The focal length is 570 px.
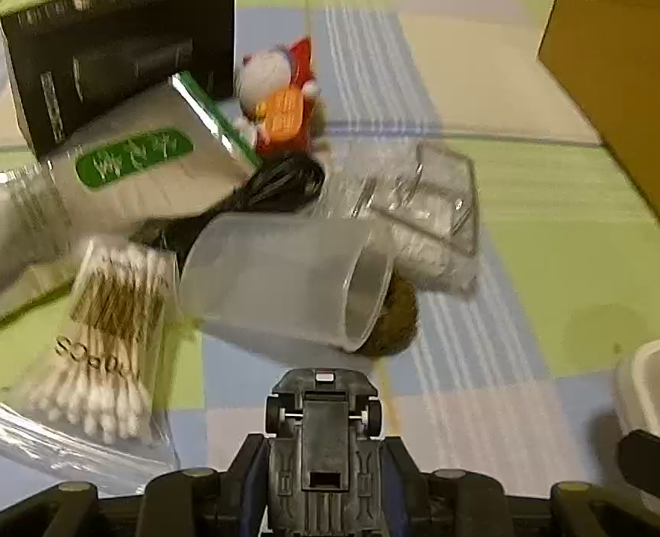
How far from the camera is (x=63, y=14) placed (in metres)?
0.249

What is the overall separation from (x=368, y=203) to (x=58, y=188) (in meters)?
0.140

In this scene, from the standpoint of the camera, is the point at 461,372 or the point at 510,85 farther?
the point at 510,85

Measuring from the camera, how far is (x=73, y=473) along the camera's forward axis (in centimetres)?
18.2

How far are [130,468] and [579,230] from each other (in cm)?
26.1

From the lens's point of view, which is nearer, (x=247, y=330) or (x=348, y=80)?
(x=247, y=330)

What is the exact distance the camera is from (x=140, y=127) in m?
0.258

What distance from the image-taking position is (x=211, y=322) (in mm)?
234

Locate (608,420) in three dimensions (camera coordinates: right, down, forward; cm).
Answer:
(12.3, 6.5, 22.2)

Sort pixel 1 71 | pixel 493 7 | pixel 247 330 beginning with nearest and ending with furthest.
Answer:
pixel 247 330 → pixel 1 71 → pixel 493 7

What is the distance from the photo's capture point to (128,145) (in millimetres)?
248

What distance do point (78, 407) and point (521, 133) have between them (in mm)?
311

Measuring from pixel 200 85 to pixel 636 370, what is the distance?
27.2 cm

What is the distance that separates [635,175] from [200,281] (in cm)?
28.7

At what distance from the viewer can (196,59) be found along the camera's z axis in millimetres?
305

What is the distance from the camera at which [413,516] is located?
0.320 feet

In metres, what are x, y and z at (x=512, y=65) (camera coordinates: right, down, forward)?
(0.146, -0.165, 0.422)

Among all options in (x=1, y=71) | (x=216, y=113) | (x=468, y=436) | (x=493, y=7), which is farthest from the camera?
(x=493, y=7)

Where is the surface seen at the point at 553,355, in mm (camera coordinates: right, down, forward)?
(102, 38, 243)

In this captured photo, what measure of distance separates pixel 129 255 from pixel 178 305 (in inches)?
1.12

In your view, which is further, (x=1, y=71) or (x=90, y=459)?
(x=1, y=71)

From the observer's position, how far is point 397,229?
0.802 ft

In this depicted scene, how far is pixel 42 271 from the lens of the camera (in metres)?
0.223
